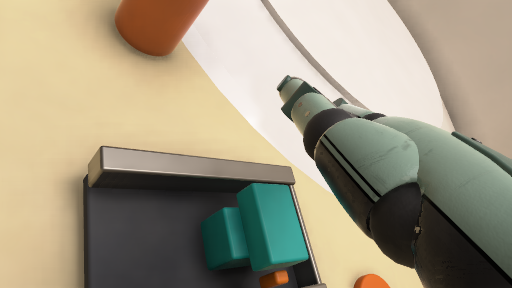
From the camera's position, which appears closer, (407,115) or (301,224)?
(301,224)

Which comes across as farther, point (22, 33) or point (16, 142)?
point (22, 33)

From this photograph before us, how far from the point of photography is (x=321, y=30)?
1.436 ft

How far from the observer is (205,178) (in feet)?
0.691

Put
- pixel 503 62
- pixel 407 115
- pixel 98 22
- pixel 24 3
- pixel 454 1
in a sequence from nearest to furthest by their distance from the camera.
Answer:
pixel 24 3 → pixel 98 22 → pixel 407 115 → pixel 503 62 → pixel 454 1

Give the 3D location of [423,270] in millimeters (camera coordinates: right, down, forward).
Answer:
(31, 23, 64)

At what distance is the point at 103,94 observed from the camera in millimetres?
235

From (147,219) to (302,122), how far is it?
12.3cm

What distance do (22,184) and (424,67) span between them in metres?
0.684

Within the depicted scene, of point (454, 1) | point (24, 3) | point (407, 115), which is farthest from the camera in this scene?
point (454, 1)

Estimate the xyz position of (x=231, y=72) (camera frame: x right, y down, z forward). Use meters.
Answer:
(-0.023, -0.067, 0.326)

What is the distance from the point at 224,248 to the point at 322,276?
120 millimetres

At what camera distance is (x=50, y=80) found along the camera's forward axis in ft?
0.707

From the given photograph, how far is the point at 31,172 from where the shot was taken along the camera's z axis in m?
0.184

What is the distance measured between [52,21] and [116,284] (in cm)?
18.0

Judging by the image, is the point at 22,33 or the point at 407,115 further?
the point at 407,115

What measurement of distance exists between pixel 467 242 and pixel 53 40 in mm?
256

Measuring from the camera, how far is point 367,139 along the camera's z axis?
0.088 m

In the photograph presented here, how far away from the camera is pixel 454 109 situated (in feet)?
2.302

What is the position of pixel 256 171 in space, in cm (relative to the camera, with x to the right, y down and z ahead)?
(0.0, 1.9, 23.9)

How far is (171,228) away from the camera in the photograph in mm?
205

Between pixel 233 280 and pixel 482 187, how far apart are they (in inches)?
6.98

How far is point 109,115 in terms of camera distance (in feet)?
0.753
